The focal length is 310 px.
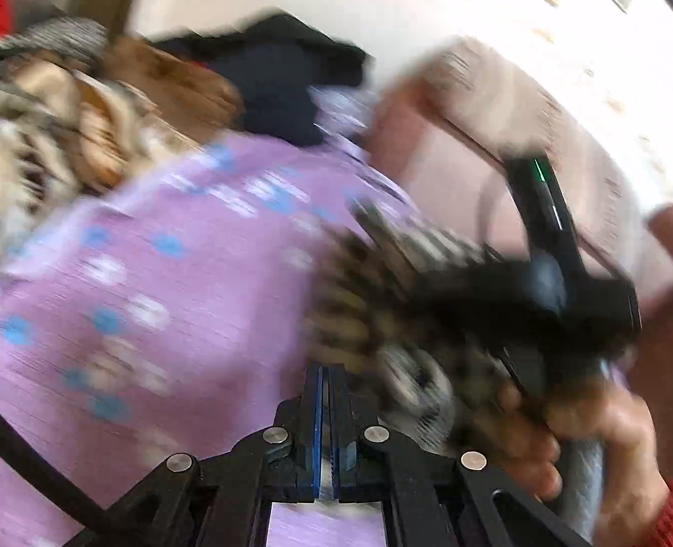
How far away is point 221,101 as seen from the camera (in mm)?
372

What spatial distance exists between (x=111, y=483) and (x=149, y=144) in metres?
0.326

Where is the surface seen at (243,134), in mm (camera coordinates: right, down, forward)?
(-134, -207, 412)

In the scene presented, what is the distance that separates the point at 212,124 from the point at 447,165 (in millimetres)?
420

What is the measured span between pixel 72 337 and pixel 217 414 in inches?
4.62

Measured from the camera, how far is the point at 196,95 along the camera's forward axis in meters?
0.354

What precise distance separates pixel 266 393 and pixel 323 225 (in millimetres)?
227

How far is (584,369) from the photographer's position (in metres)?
0.107

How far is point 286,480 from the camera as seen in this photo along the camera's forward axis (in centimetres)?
6.3

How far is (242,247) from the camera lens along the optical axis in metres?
0.287

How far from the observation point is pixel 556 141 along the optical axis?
1.655ft

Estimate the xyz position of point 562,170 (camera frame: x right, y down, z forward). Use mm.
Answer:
(476, -224, 502)

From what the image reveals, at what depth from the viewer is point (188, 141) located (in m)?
0.336

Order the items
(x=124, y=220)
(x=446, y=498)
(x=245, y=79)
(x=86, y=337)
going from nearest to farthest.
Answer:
(x=446, y=498), (x=86, y=337), (x=124, y=220), (x=245, y=79)

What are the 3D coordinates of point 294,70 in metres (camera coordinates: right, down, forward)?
(-0.071, -0.361, 0.465)

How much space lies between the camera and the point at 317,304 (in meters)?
0.283

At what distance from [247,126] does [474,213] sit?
0.446m

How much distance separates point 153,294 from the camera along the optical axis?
0.209 meters

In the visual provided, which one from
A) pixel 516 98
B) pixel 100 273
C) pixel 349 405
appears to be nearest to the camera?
pixel 349 405

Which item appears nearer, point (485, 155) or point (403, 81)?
point (485, 155)

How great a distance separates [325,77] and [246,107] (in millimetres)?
288

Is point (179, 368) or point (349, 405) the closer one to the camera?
point (349, 405)

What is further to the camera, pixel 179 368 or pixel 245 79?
pixel 245 79
